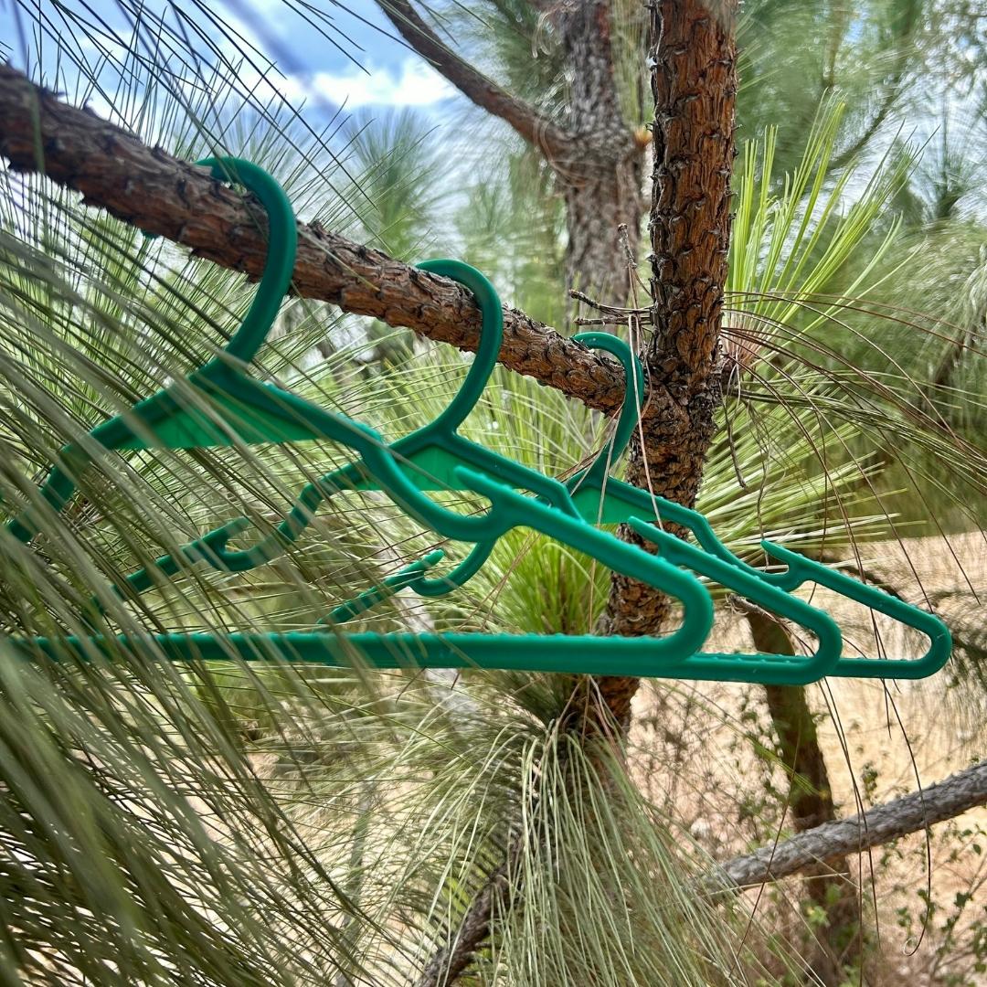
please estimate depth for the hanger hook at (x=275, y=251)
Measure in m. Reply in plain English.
In this image, the depth of the hanger hook at (x=275, y=251) is roughly 0.62 metres.
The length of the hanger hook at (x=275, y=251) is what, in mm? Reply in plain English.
The real-world length of the hanger hook at (x=275, y=251) comes to approximately 83 millimetres.
